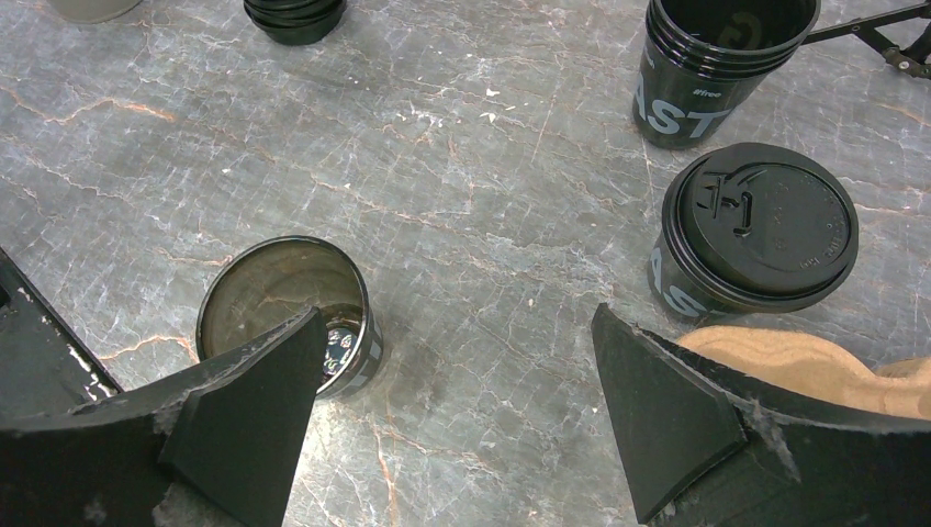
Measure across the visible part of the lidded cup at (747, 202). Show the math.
Real size ≈ 8.6 cm
Endpoints: (741, 143), (759, 312)
Size in the image = √((759 - 741)² + (312 - 143)²) = 170 px
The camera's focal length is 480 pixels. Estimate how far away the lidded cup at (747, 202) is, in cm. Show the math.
Distance from the camera = focal length · real size / size in the image = 480 · 8.6 / 170 = 24.3 cm
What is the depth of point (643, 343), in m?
0.11
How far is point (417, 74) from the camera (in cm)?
40.8
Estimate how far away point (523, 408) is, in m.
0.30
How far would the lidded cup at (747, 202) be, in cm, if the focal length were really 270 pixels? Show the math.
Distance from the camera = focal length · real size / size in the image = 270 · 8.6 / 170 = 13.7 cm
